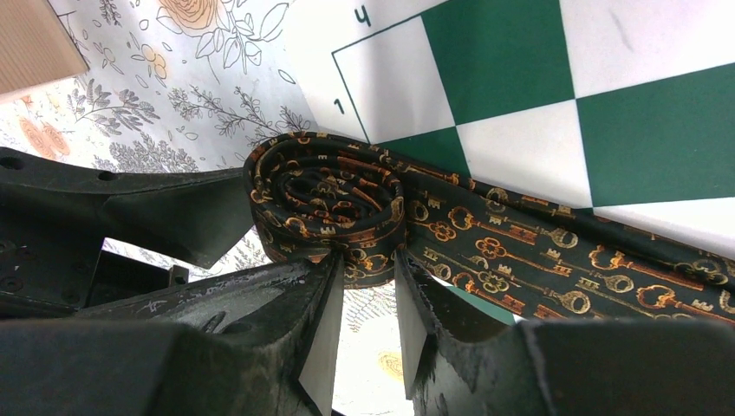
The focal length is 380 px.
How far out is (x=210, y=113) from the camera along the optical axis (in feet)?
0.629

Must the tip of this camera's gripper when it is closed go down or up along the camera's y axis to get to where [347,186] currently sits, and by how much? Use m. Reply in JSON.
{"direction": "up", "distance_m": 0.028}

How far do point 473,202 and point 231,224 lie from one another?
0.116m

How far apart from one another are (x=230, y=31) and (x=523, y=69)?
0.118m

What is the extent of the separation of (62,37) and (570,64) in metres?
0.262

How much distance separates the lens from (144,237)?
17.3 centimetres

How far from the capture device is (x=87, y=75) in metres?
0.229

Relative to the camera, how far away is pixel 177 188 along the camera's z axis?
6.35 inches

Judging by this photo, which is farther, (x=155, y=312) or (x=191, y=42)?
(x=191, y=42)

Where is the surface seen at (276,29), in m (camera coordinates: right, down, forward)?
(-0.037, -0.070, 0.144)

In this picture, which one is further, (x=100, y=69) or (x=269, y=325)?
(x=100, y=69)

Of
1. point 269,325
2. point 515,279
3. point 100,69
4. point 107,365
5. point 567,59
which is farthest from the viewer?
point 100,69

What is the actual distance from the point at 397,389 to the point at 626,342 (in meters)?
0.253

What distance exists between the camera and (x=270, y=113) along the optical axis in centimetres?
17.0

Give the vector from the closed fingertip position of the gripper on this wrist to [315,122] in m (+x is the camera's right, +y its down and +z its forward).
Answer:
(-0.023, -0.057, 0.011)

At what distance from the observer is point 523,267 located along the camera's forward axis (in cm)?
13.8

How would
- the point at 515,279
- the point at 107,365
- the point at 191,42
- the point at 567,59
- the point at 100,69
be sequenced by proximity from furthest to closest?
1. the point at 100,69
2. the point at 191,42
3. the point at 515,279
4. the point at 567,59
5. the point at 107,365

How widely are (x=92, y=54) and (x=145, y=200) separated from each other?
0.391 feet

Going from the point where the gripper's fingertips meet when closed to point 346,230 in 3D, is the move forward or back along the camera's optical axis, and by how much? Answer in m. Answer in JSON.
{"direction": "back", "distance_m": 0.021}

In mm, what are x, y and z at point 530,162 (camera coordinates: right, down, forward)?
(53, -16, 123)

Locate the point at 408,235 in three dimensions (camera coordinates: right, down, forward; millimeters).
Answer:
(16, 10, 159)

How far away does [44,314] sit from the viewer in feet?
0.431

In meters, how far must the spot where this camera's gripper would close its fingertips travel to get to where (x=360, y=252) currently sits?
0.014

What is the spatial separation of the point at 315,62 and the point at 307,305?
0.317 ft

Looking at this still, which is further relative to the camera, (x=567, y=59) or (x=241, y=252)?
(x=241, y=252)

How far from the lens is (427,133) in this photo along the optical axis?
0.445 ft

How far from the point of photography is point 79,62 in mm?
219
